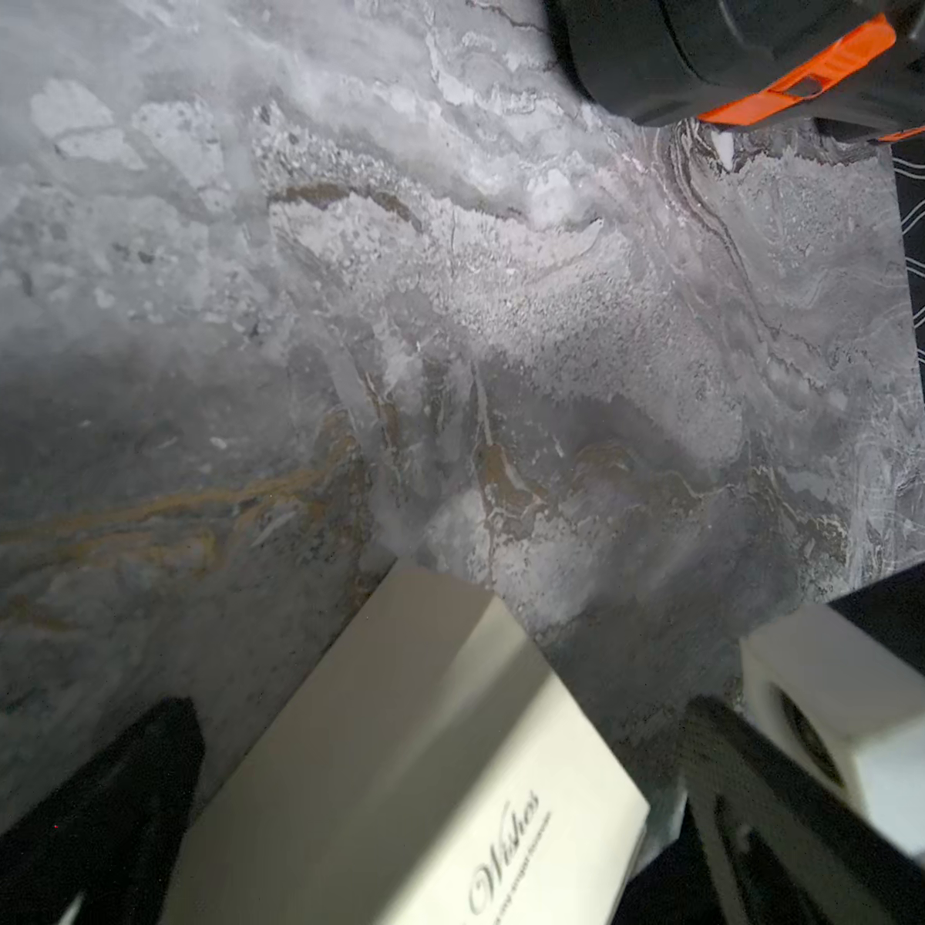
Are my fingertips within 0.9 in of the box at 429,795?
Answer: Yes
